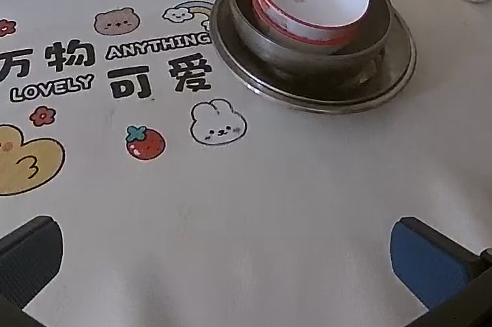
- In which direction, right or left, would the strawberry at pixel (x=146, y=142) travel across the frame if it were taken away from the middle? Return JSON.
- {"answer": "left"}
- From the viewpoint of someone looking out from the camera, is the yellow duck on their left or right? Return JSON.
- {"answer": "left"}
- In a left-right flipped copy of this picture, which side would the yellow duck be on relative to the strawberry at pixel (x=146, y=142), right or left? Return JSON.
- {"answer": "right"}
